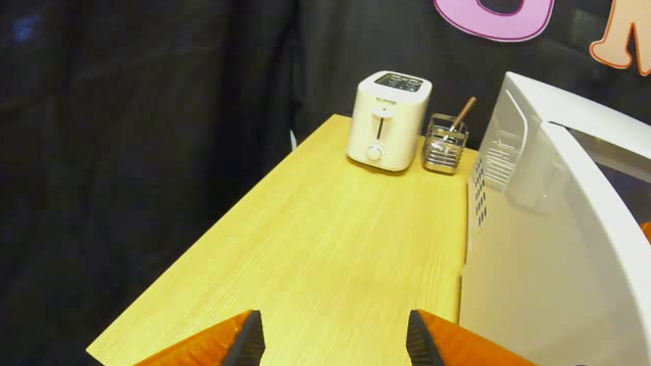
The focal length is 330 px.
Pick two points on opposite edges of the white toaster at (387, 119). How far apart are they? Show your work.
Actual size ≈ 12.4 cm
Opposite edges: (353, 111), (421, 128)
Size in pixels = sqrt((421 - 353)^2 + (128 - 111)^2) = 70 px
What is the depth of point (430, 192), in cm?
55.3
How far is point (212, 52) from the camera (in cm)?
49.6
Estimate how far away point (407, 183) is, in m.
0.571
